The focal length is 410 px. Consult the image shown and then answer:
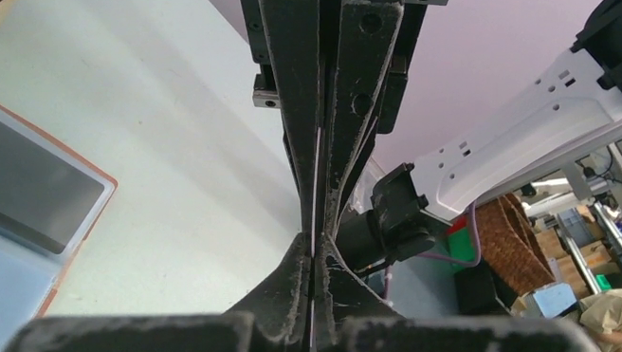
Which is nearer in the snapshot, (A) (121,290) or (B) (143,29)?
(A) (121,290)

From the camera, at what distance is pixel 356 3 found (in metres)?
0.140

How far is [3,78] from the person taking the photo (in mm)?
297

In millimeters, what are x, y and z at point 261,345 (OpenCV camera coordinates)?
(-5, 16, 39)

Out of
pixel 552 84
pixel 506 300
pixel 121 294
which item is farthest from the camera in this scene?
pixel 506 300

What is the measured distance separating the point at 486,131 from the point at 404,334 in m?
0.408

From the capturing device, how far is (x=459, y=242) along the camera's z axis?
2.871ft

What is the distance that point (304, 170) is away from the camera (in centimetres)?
17.7

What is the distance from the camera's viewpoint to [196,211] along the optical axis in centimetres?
37.8

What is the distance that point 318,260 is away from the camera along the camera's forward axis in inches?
4.43

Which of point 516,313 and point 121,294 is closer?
point 121,294

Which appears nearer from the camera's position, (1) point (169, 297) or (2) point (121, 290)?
(2) point (121, 290)

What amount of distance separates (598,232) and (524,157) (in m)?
4.377

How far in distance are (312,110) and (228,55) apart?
1.447 ft

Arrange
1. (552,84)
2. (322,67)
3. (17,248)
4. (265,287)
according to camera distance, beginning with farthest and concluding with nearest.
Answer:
(552,84) > (17,248) > (322,67) > (265,287)

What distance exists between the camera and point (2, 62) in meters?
0.303

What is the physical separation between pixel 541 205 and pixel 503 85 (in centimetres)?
85.5

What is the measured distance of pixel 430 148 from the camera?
2.555 ft

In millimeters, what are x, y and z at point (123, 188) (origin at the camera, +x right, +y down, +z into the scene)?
(-150, 10, 328)

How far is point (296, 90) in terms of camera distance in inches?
6.39

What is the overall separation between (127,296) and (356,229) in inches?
10.95

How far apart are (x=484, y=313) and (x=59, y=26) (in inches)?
30.24

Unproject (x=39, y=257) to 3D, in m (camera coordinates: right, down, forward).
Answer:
(-0.163, 0.049, 0.244)
